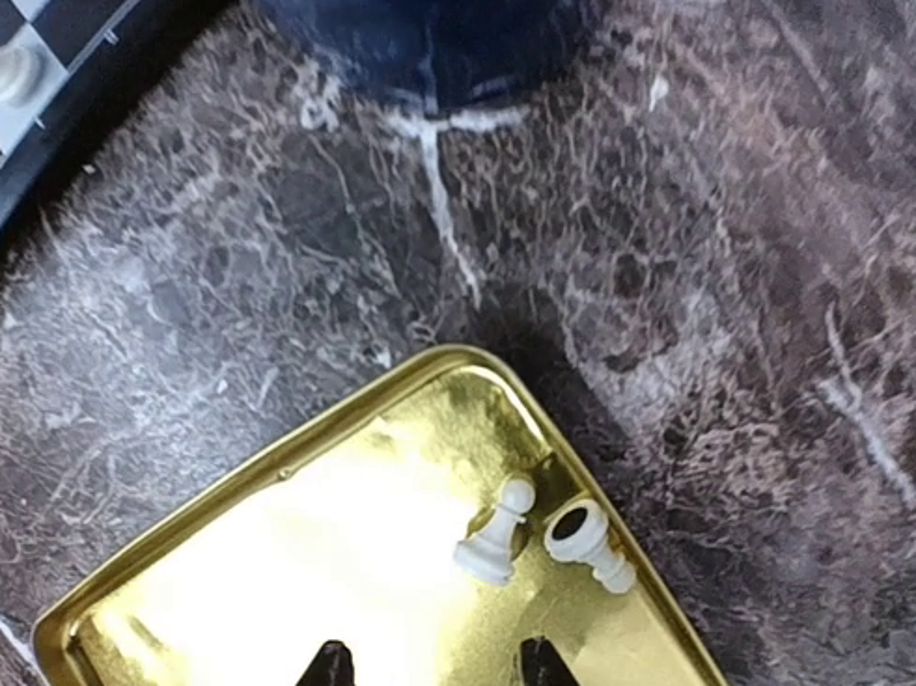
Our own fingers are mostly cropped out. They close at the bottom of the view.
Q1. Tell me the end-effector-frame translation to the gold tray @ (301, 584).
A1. left by 3.5 cm, down by 3.6 cm, forward by 5.2 cm

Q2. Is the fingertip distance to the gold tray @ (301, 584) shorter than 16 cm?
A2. yes

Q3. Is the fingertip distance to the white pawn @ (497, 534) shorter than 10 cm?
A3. yes

